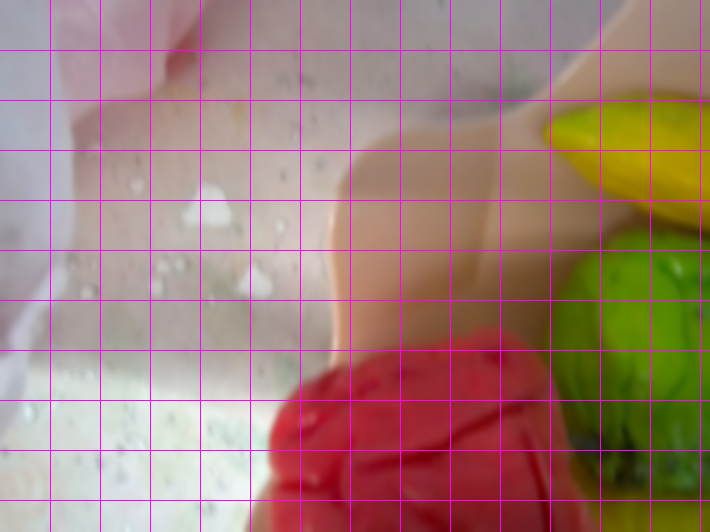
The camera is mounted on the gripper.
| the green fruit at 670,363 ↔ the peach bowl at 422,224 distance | 7 cm |
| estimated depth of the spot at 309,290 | 18 cm |
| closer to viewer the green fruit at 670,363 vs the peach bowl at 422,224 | the green fruit |
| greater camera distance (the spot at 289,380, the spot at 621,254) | the spot at 289,380 |
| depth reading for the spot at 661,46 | 10 cm |
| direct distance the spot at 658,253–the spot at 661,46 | 5 cm |
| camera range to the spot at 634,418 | 8 cm |
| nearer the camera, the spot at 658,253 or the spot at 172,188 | the spot at 658,253 |
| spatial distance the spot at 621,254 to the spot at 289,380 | 14 cm |
